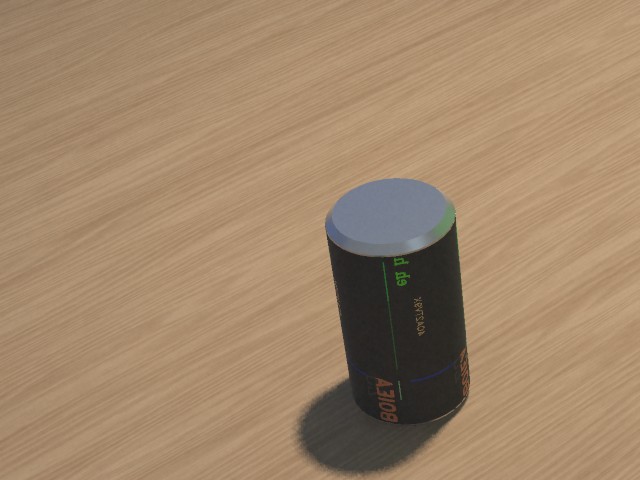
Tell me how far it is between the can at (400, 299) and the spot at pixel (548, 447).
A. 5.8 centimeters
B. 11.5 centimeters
B
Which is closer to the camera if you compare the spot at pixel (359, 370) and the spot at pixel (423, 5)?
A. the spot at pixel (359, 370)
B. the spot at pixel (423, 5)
A
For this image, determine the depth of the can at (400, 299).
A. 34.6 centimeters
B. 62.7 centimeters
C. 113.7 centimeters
B
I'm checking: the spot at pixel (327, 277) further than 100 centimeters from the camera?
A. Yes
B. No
B
